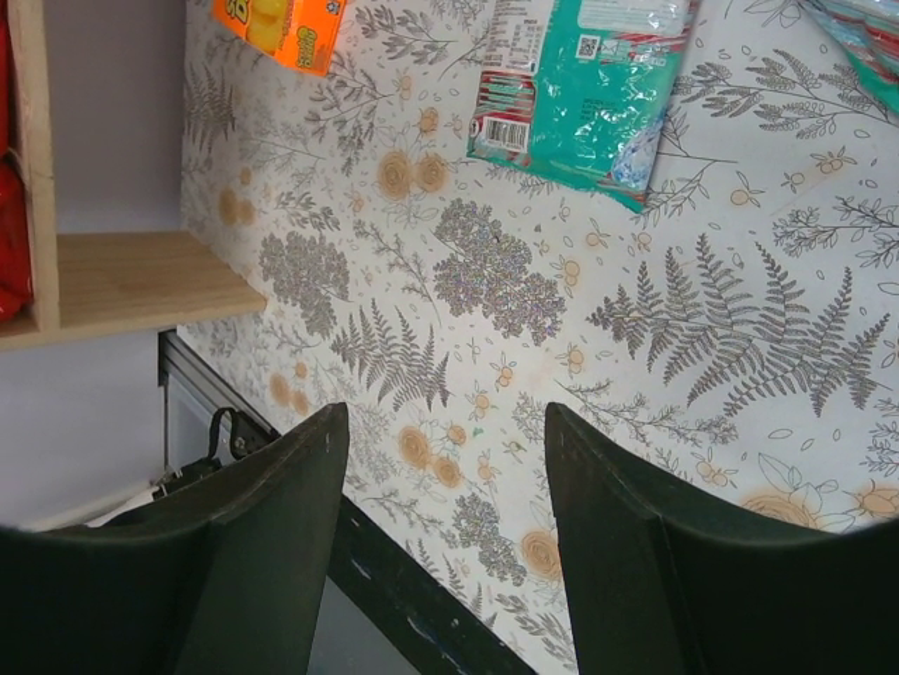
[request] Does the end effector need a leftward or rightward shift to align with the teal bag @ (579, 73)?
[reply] right
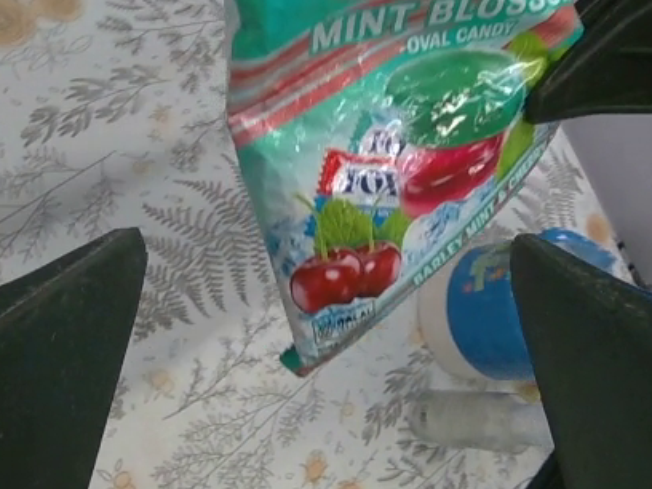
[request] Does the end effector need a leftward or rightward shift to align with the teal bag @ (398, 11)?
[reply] right
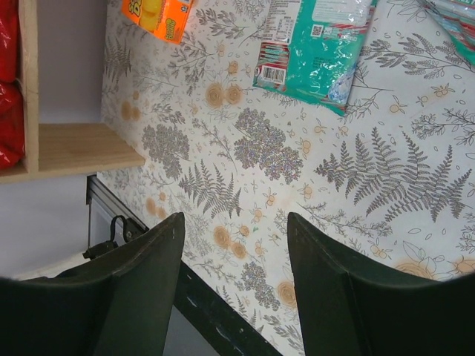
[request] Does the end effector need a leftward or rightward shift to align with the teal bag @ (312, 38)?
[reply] right
